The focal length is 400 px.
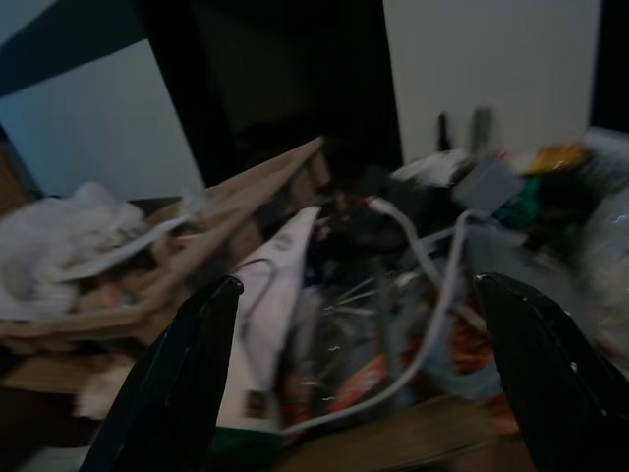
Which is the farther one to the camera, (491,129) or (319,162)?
(491,129)

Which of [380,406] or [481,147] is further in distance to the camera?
[481,147]

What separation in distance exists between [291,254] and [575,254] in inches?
8.69

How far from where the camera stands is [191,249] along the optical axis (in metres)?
0.317

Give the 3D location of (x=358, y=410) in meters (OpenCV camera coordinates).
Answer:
(0.020, 0.095, 0.217)

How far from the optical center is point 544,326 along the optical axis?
0.077 meters

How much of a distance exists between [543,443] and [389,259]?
260 millimetres

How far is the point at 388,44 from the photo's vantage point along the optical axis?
2.765 ft

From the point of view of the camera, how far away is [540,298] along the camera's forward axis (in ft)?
0.281

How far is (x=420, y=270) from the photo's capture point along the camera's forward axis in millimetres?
282

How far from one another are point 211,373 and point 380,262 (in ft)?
0.884

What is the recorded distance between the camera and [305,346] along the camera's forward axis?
0.295 meters

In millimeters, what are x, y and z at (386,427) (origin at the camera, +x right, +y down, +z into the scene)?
(34, 99, 205)

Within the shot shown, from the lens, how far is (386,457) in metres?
0.192

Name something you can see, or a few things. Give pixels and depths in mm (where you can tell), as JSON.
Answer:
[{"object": "white cable", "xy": [451, 279]}, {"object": "white packet", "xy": [270, 315], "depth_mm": 308}]

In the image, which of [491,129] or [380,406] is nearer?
[380,406]

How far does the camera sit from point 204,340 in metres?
0.081

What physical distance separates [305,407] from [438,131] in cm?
74.7
